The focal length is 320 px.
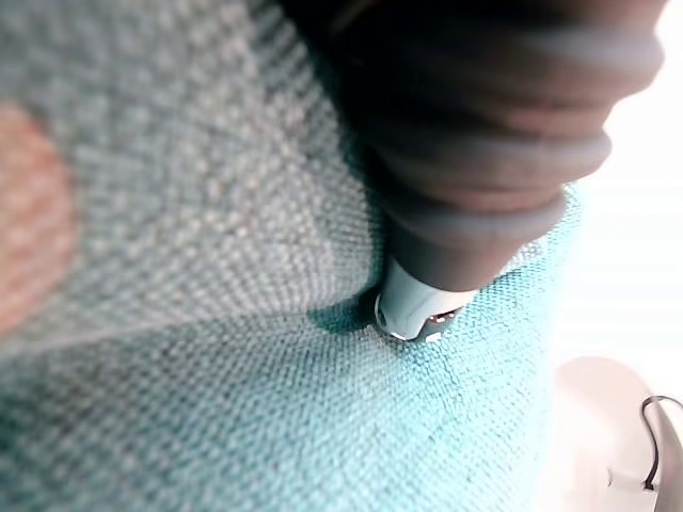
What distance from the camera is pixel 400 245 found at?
70mm

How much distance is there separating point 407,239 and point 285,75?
0.125ft

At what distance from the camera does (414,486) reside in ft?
0.257

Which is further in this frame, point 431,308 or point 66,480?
point 431,308

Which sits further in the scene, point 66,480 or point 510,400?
point 510,400

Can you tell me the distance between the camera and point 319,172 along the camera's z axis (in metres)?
0.062

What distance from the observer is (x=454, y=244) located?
6.5 centimetres

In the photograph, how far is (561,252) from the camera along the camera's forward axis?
0.352 ft

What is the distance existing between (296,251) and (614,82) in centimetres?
5.9

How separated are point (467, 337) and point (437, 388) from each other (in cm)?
1.8

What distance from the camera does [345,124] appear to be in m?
0.061

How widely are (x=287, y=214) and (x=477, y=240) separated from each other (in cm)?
3.7

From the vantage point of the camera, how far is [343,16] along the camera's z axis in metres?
0.051

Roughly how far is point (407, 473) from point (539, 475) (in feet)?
0.149

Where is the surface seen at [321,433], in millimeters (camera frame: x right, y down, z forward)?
(-6, 36, 70)

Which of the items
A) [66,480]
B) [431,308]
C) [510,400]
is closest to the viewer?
[66,480]

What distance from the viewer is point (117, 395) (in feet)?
0.181

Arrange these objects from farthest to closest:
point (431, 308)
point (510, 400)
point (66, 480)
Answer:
1. point (510, 400)
2. point (431, 308)
3. point (66, 480)

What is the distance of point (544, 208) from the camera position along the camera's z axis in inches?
2.49

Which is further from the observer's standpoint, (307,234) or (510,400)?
(510,400)

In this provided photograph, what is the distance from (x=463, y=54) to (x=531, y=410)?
0.095 metres

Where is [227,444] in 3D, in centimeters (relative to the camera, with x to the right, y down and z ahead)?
(-2.3, 3.4, 6.2)

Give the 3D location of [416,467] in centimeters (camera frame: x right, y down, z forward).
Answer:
(1.7, 5.0, 8.0)
